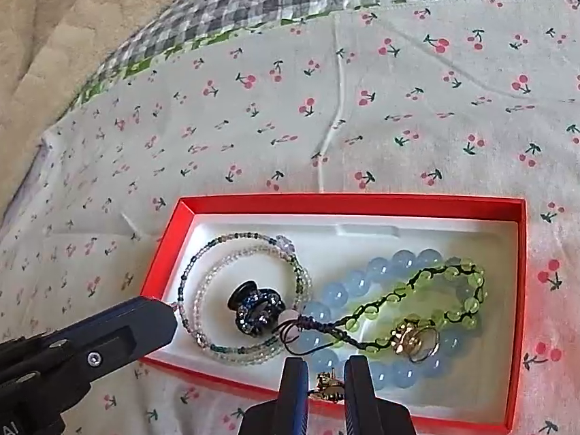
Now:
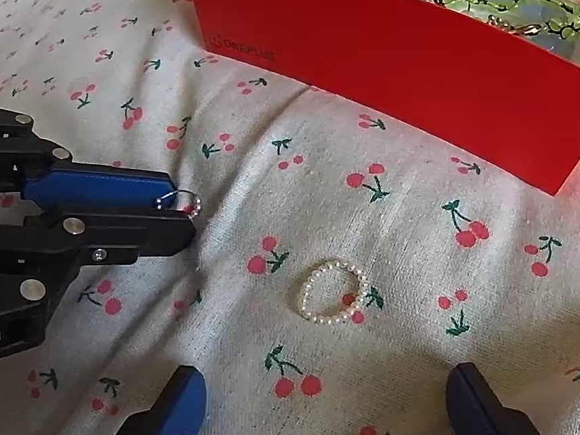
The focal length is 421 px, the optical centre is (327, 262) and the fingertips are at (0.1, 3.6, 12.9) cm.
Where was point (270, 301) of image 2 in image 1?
out of view
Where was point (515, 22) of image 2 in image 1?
[418, 313]
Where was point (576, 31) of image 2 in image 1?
[475, 315]
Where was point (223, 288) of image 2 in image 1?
out of view
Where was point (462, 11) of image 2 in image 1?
[364, 336]
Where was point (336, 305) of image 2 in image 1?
out of view
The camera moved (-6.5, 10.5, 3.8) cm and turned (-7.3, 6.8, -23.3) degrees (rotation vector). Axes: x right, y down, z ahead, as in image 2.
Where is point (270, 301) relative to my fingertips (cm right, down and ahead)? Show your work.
Same point in image 1: out of view, so can't triangulate
Estimated depth: about 13.1 cm
Right of the camera = (x - centre x) * depth / focal length = (270 - 327) * 13.1 / 421 = -1.8 cm
Down from the camera = (y - centre y) * depth / focal length = (301 - 262) * 13.1 / 421 = 1.2 cm
From the fingertips = (right, down, depth) - fingertips = (-1.8, 1.2, 13.1) - (0.1, 3.6, 12.9) = (-1.9, -2.4, 0.2) cm
Between the fingers? no
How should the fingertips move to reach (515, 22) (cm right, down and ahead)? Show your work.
Same point in image 1: (418, 313)
Lens distortion: too large to triangulate
Estimated depth: about 13.5 cm
Right of the camera: about 7.5 cm
Down from the camera: about -9.6 cm
From the fingertips = (right, down, depth) - fingertips = (7.5, -9.6, 13.5) - (0.1, 3.6, 12.9) = (7.4, -13.2, 0.6) cm
Between the fingers? no
